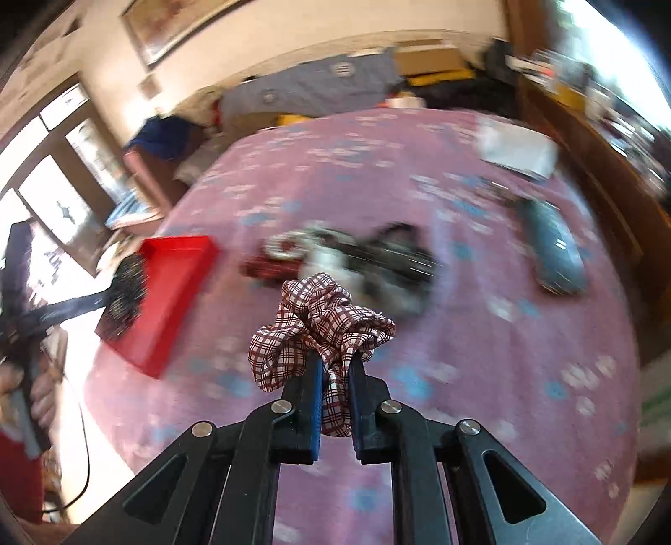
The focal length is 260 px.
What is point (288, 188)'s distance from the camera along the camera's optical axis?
17.63 inches

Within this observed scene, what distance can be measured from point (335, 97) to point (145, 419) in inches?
68.78

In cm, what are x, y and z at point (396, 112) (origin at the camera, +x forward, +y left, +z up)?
(53.4, -16.7, 45.5)

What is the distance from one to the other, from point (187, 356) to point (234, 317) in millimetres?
88

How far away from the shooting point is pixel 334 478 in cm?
18.5

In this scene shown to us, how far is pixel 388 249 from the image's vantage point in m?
0.243

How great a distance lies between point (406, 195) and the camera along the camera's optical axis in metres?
0.354

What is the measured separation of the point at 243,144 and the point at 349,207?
0.559 metres

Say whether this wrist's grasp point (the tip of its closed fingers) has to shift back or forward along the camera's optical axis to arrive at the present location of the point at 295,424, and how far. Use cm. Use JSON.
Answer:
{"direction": "back", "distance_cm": 5.9}

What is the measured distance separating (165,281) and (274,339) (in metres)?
0.380

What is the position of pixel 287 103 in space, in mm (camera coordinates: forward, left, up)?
(1402, 299, 1266)

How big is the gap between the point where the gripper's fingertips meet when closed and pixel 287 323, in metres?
0.031

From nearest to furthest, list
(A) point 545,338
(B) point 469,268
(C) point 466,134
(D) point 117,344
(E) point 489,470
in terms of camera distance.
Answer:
1. (E) point 489,470
2. (A) point 545,338
3. (B) point 469,268
4. (D) point 117,344
5. (C) point 466,134

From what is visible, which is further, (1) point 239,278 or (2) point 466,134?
(2) point 466,134

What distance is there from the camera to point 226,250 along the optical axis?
0.394 meters

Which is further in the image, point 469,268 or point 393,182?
point 393,182

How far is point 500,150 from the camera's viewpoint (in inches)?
13.88

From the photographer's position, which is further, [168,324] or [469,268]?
[168,324]

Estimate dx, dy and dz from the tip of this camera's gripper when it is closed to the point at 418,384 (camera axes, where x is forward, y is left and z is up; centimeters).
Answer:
(8.5, -7.8, -5.1)

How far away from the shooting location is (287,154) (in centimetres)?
54.2

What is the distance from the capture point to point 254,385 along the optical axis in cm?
25.5

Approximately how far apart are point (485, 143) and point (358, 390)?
20.31 inches

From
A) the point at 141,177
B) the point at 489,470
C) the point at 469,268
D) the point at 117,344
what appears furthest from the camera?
the point at 141,177

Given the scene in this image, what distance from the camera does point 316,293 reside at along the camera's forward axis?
145mm

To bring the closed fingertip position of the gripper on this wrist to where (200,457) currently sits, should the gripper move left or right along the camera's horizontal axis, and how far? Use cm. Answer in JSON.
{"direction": "left", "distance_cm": 3.4}

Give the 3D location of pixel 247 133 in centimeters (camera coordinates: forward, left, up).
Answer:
(153.1, 60.2, 111.2)

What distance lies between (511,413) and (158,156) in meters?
2.148
